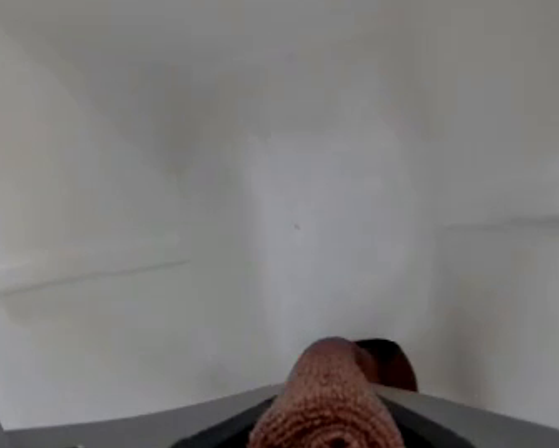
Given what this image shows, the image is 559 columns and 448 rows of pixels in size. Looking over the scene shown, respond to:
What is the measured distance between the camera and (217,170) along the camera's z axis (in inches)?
7.95

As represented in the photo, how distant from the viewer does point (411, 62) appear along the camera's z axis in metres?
0.143

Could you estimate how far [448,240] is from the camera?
0.449 feet

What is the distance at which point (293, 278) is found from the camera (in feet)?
0.600

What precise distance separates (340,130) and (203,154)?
4.34 inches

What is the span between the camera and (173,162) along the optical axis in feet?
0.669

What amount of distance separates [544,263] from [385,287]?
0.359 ft

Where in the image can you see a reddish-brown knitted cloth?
(330, 440)

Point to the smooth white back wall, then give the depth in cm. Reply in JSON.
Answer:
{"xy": [326, 70], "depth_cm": 16.8}

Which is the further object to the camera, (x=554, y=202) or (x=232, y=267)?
(x=232, y=267)

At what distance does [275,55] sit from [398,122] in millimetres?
105

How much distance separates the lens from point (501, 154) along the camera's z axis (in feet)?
0.391

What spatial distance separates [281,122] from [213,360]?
20.4cm

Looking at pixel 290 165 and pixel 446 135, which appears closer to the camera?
pixel 446 135

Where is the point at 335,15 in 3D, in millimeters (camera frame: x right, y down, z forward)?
(32, -142, 143)

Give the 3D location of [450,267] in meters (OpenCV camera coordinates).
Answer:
(0.109, 0.027, 0.136)

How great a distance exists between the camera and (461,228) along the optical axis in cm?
13.2

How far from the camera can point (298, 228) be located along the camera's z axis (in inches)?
7.11

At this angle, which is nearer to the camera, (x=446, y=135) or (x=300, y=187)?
(x=446, y=135)
